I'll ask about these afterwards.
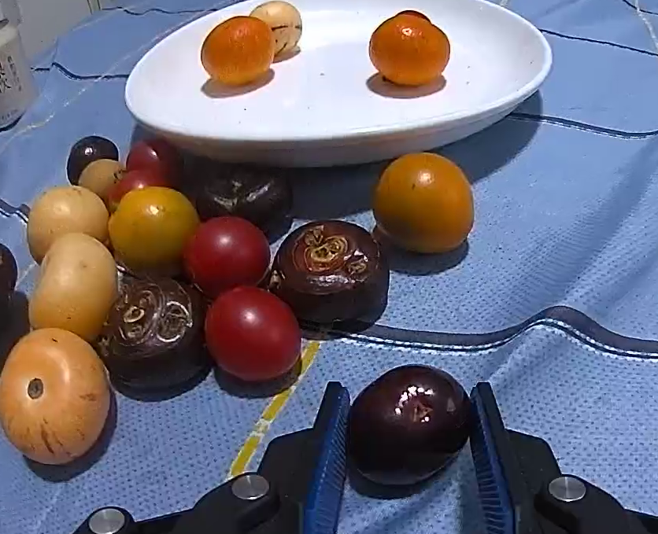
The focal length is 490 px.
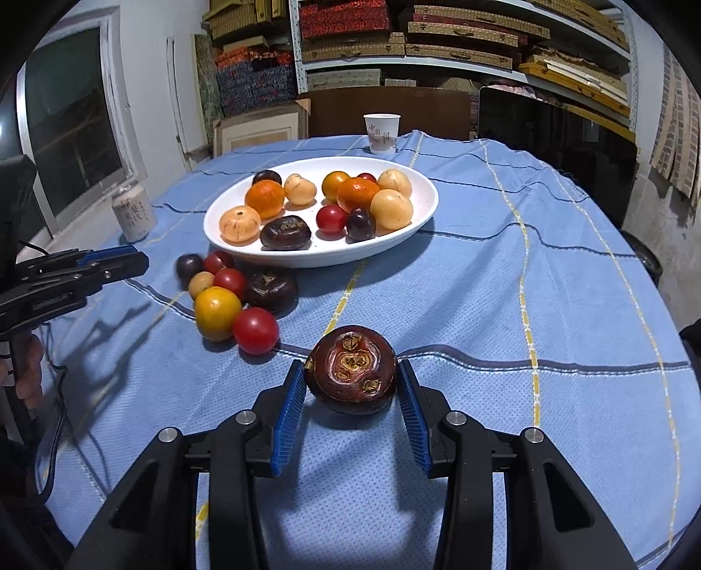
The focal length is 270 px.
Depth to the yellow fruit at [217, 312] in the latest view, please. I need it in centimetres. approx. 16.5 centimetres
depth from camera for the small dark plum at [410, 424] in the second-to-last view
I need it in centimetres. approx. 10.5 centimetres
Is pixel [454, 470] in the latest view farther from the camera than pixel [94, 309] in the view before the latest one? no
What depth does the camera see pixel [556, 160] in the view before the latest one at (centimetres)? approx. 22.0 centimetres
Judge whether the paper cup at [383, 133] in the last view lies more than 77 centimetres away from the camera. no
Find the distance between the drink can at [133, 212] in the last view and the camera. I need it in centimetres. approx. 29.9 centimetres
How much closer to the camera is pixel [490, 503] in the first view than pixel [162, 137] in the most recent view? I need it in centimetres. 93.4 centimetres
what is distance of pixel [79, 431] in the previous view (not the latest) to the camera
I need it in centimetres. approx. 13.2 centimetres
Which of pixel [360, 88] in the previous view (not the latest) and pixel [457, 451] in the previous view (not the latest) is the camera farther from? pixel [360, 88] in the previous view (not the latest)
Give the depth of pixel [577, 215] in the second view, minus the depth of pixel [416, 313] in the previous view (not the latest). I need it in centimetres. 11.4 centimetres
